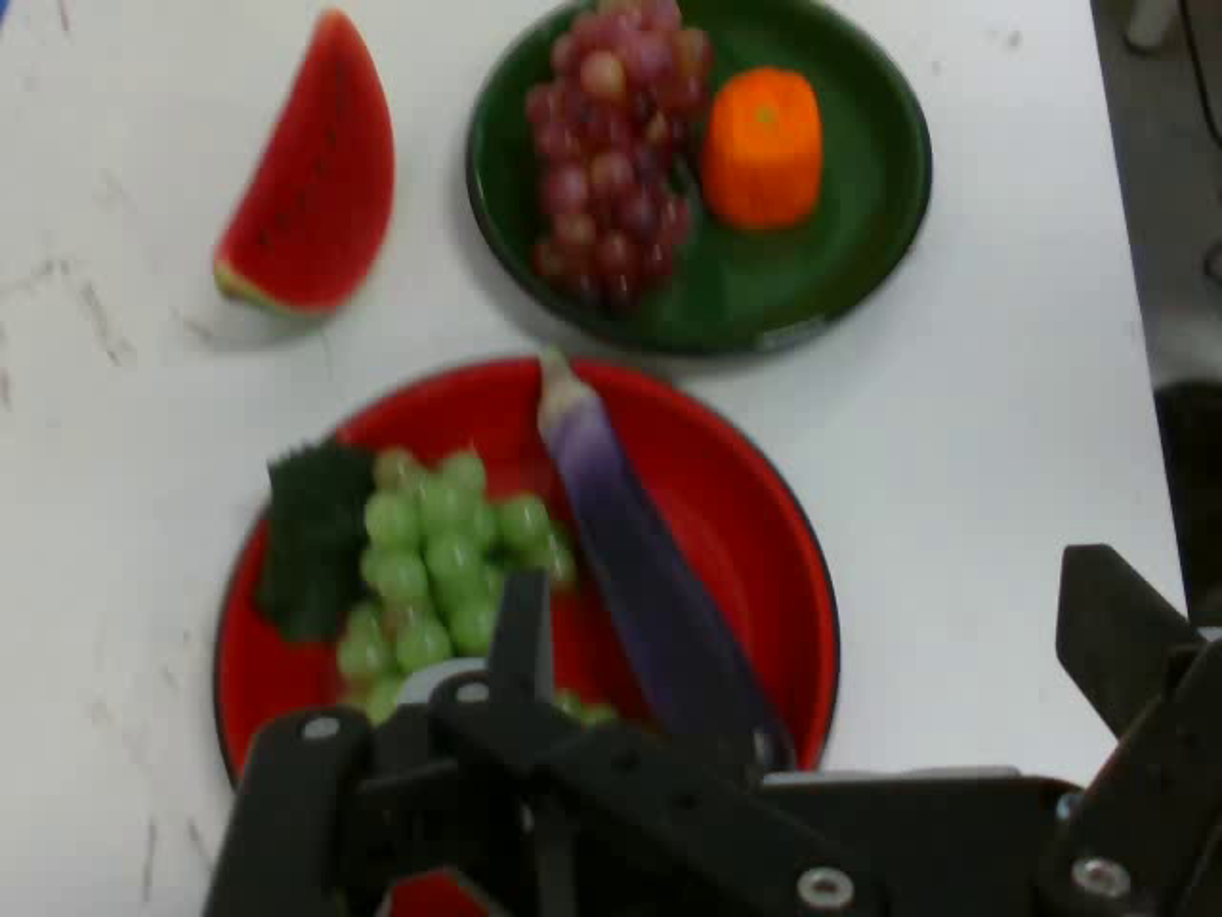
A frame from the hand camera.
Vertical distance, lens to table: 0.470 metres
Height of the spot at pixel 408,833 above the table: 0.338 metres
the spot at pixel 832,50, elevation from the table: 0.024 metres
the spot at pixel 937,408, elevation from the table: 0.000 metres
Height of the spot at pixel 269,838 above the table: 0.356 metres
